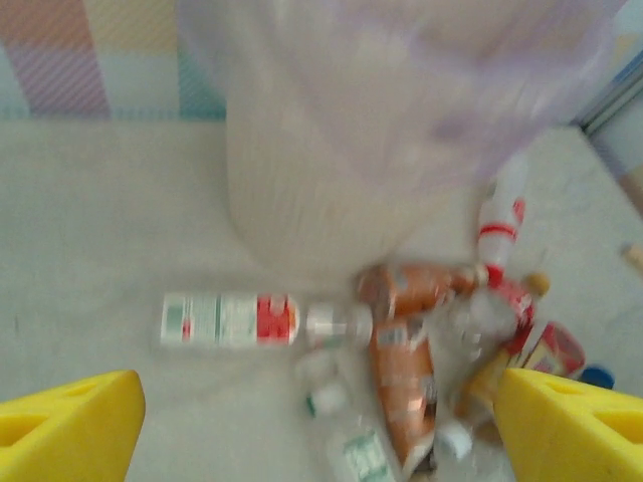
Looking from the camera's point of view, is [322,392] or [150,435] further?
[322,392]

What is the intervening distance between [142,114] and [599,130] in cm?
83.1

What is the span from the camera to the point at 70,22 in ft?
1.343

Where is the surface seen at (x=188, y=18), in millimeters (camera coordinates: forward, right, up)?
(213, -69, 122)

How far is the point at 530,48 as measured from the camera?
1.062 ft

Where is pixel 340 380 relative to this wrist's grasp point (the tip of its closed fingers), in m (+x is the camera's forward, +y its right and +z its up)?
(0.305, 0.024, -0.104)

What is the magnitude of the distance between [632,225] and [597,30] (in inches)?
20.47

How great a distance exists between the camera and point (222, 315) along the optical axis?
0.343 metres

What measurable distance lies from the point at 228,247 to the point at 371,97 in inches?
11.51

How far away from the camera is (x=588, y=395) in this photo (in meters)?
0.074

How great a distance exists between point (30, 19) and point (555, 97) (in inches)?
19.05

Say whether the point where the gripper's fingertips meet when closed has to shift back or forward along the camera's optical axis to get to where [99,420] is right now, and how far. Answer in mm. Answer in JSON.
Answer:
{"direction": "back", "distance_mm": 17}

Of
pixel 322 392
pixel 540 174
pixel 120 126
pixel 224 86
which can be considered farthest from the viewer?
pixel 540 174

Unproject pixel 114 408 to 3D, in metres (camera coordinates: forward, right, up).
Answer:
(0.081, -0.042, -0.034)

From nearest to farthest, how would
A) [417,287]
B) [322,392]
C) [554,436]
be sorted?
[554,436] → [322,392] → [417,287]

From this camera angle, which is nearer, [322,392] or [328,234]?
[328,234]

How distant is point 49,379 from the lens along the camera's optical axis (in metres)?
0.339

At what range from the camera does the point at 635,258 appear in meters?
0.591

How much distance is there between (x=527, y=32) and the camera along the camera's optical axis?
0.328 metres

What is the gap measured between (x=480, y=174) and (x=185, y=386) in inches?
12.15

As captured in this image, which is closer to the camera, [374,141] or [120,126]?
[374,141]

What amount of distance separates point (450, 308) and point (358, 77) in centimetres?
31.7

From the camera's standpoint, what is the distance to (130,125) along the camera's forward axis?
0.498 m

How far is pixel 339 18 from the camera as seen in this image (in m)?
0.176

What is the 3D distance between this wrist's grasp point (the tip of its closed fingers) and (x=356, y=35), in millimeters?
153

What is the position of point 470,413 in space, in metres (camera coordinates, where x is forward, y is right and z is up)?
(0.364, 0.144, -0.159)

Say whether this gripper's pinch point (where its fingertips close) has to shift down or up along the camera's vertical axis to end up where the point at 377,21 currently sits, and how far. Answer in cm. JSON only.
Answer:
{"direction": "up", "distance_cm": 13.4}
